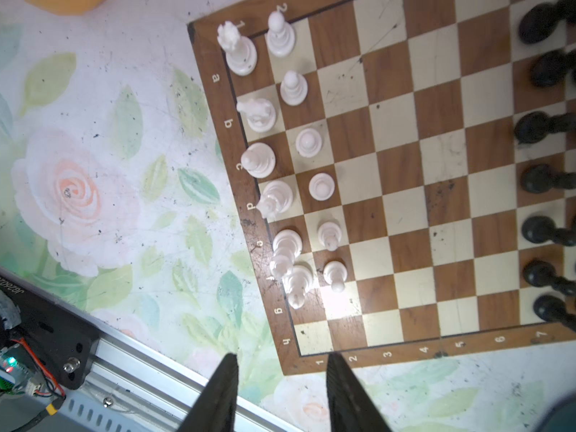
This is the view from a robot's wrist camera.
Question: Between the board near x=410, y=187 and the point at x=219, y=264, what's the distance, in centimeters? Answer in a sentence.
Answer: The straight-line distance between the board near x=410, y=187 and the point at x=219, y=264 is 14.8 cm.

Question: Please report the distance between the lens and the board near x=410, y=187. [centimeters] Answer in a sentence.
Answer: The z-distance from the camera to the board near x=410, y=187 is 15.4 cm.

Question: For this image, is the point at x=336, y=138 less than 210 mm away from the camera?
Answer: yes

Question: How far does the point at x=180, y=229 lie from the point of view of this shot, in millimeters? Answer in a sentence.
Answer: The distance between the lens and the point at x=180, y=229 is 191 mm.

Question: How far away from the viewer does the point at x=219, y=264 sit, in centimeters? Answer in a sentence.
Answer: Seen from the camera, the point at x=219, y=264 lies at a depth of 19.3 cm.

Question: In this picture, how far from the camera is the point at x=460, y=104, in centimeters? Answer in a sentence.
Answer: The distance between the lens and the point at x=460, y=104 is 14.3 cm.

